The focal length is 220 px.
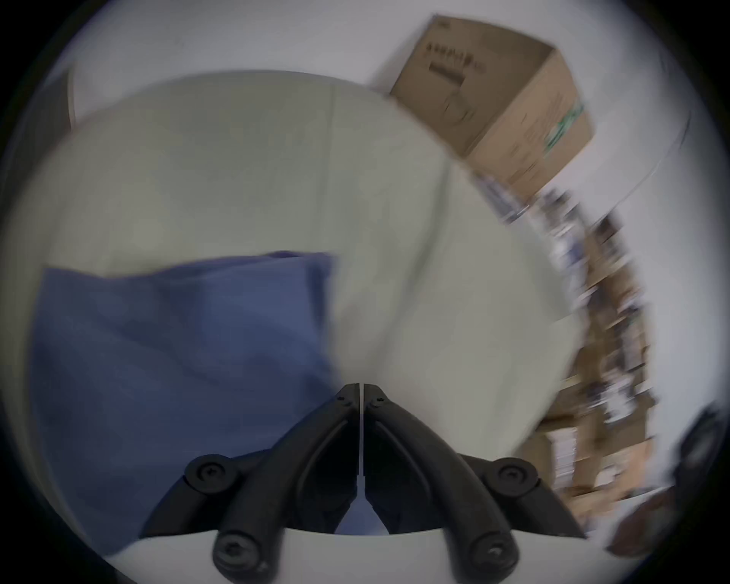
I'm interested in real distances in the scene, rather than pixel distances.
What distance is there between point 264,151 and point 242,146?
3.2cm

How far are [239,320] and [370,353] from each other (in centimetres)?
9.5

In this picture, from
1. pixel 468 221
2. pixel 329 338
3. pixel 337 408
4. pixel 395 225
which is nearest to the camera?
pixel 337 408

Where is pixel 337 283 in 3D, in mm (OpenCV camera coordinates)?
(-22, -7, 165)

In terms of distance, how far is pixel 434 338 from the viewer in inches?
7.24

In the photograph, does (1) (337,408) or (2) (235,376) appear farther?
(2) (235,376)

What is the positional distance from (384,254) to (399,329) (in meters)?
0.071

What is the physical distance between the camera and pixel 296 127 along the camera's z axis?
9.85 inches

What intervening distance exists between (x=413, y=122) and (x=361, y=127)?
0.283m

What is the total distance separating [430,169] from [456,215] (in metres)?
0.116

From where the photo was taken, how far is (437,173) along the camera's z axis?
0.344 metres

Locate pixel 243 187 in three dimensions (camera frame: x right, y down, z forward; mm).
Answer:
(-117, -101, 169)

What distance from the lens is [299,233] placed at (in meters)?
0.171

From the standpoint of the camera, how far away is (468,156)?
0.486 metres

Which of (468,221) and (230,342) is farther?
(468,221)

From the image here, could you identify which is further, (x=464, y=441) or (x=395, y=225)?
(x=395, y=225)

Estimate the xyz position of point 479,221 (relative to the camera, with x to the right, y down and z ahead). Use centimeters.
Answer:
(19.9, -12.5, 33.0)

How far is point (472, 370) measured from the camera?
0.189 m

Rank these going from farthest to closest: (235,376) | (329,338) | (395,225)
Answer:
(395,225) > (329,338) > (235,376)

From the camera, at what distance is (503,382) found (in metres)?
0.202

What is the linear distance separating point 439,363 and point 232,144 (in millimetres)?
334

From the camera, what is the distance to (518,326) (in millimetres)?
257

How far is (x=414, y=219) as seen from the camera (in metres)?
0.243
